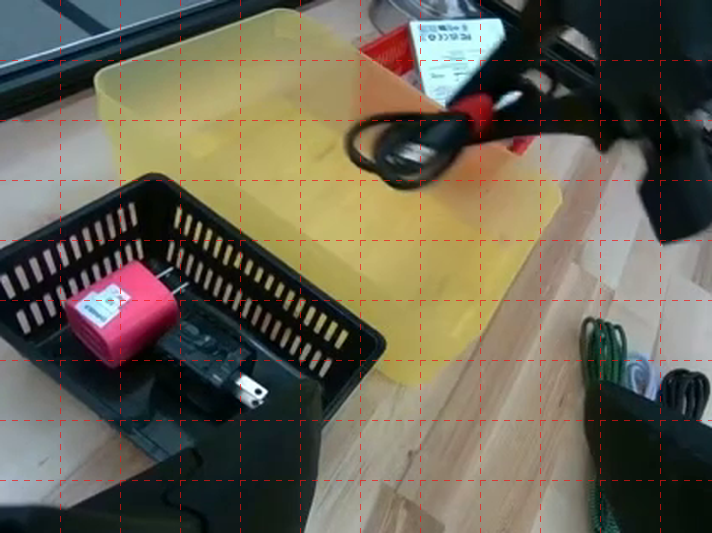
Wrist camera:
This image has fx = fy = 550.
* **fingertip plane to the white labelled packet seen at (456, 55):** 41.9 cm.
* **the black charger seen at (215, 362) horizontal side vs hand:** Left.
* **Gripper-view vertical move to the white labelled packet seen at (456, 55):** Up.
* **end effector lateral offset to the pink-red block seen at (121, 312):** Left by 14.5 cm.
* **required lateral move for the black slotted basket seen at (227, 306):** Left.
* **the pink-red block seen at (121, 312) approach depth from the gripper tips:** 14.5 cm.
